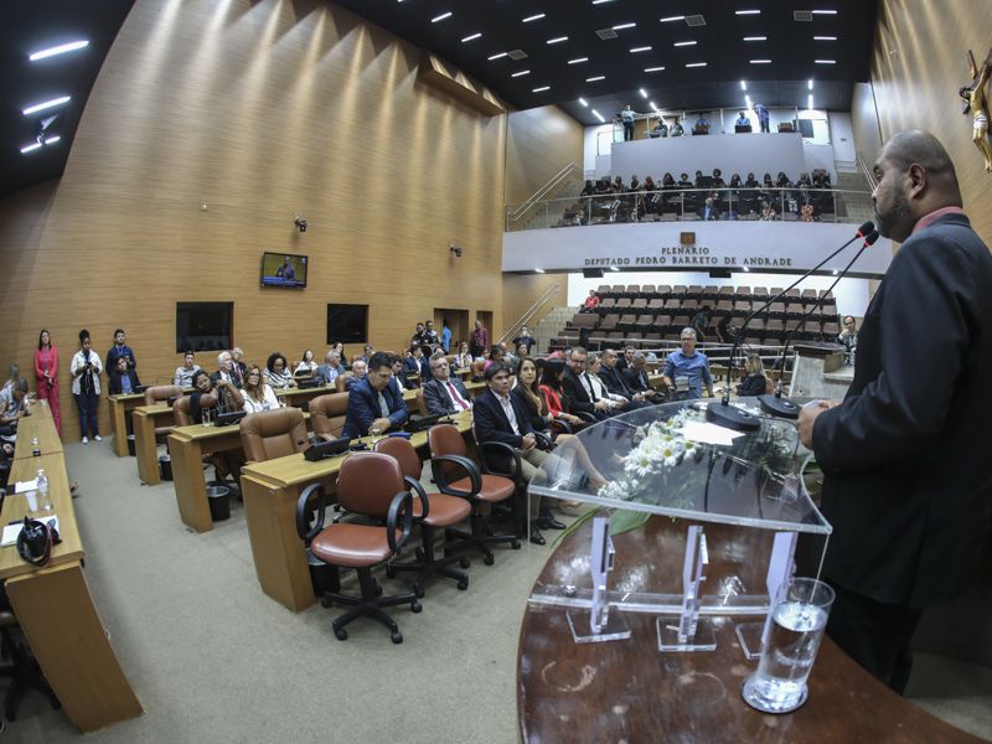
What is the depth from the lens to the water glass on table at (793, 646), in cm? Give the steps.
Edge pixels: (820, 580), (766, 712)
Physical size parallel to the image plane ≈ 24.6 cm
Size in the image = √((820 − 766)² + (712 − 580)²) = 143 px
Focal length ≈ 550 px
Distance = focal length × physical size ÷ size in the image = 550 × 24.6 ÷ 143 = 94.6 cm
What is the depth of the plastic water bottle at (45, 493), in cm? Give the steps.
Edge pixels: (39, 469), (46, 512)
Physical size parallel to the image plane ≈ 24.0 cm
Size in the image = √((46 − 39)² + (512 − 469)²) = 44 px
Distance = focal length × physical size ÷ size in the image = 550 × 24.0 ÷ 44 = 300.0 cm
